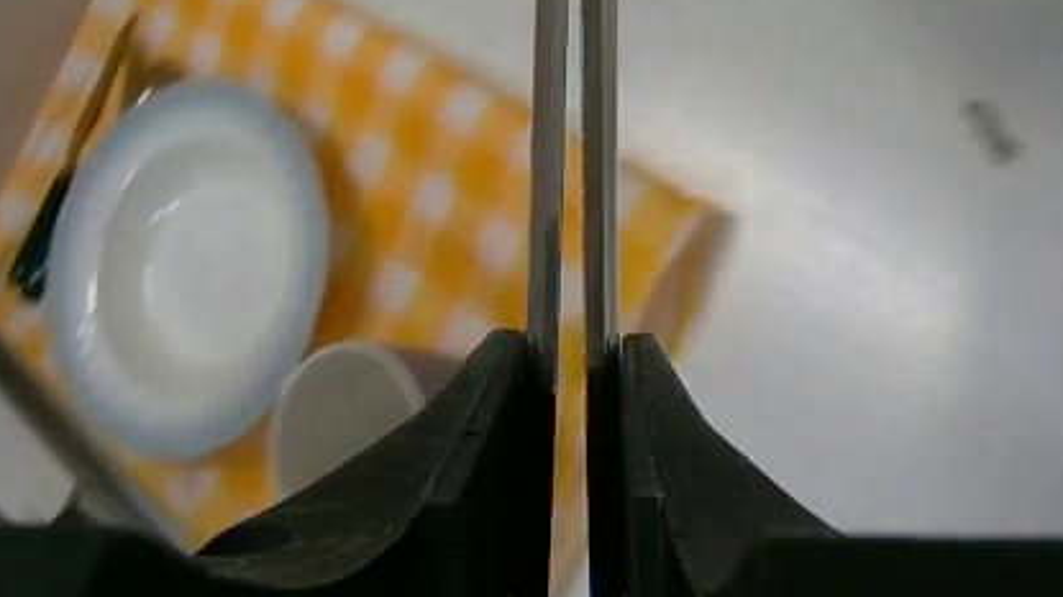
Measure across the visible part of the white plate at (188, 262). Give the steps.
Physical size ≈ 20.4 cm
Edge pixels: (131, 450), (243, 88)
Apparent size = √((243 - 131)² + (450 - 88)²) = 379 px
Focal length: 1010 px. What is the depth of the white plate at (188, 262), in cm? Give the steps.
Distance = focal length · physical size / apparent size = 1010 · 20.4 / 379 = 54.4 cm
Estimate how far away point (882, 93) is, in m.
0.438
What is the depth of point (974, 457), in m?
0.401
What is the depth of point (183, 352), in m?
0.564
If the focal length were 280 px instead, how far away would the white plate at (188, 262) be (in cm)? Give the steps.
Distance = focal length · physical size / apparent size = 280 · 20.4 / 379 = 15.1 cm
